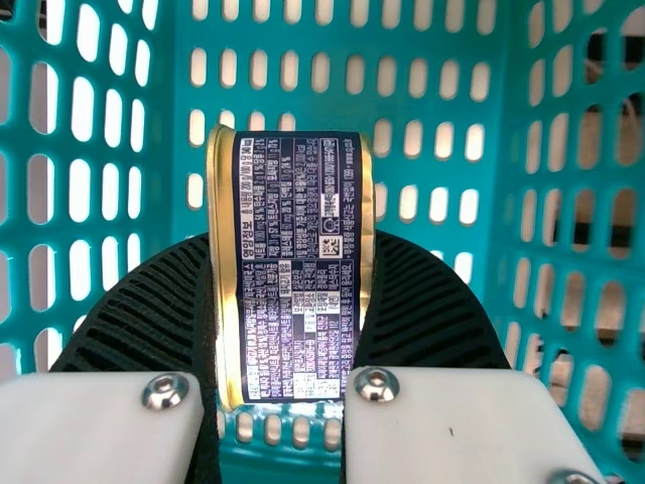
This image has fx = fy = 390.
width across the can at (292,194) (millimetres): 47
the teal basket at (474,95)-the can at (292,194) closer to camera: can
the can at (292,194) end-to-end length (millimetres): 82
